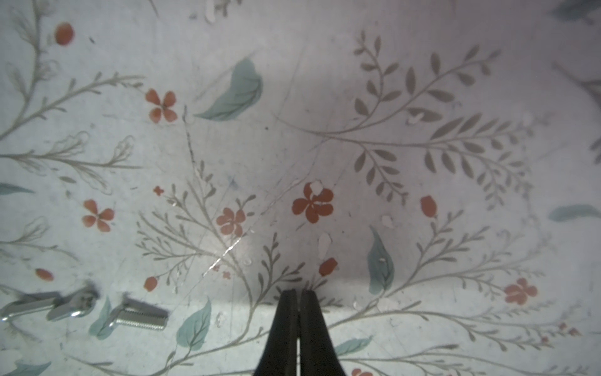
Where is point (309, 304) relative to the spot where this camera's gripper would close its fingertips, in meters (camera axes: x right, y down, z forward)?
(0.004, -0.006, -0.011)

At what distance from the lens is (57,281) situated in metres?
0.101

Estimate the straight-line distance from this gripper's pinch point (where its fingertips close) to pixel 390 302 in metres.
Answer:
0.045

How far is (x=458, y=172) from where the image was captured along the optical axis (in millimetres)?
86

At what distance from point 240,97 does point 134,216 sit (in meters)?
0.067

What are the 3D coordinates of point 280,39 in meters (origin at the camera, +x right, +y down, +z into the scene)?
(-0.006, -0.048, 0.075)

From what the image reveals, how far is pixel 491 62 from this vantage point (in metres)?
0.076

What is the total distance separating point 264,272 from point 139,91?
86mm

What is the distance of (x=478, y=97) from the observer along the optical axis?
7.9cm

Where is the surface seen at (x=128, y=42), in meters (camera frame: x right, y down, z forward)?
(-0.062, -0.048, 0.076)

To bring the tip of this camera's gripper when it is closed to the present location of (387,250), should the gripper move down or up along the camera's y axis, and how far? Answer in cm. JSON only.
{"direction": "up", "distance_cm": 2.3}

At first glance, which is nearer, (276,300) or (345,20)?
(345,20)

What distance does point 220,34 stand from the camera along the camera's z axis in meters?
0.075

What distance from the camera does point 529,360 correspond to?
0.109 meters

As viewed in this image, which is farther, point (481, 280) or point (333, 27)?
point (481, 280)

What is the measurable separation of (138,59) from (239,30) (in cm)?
3.9

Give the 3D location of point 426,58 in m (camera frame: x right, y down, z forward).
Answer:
(0.047, -0.042, 0.076)

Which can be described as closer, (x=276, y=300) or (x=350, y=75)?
(x=350, y=75)

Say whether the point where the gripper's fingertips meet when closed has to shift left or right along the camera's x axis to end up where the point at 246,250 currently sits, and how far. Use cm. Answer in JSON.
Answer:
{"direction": "left", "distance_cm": 2.4}

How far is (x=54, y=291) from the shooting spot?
0.103 m

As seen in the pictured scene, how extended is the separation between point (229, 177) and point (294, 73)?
1.81 inches

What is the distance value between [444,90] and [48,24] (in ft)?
0.478

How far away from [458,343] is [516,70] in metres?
0.118

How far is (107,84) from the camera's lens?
8.0 cm

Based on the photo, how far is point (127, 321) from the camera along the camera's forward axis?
9.8 centimetres
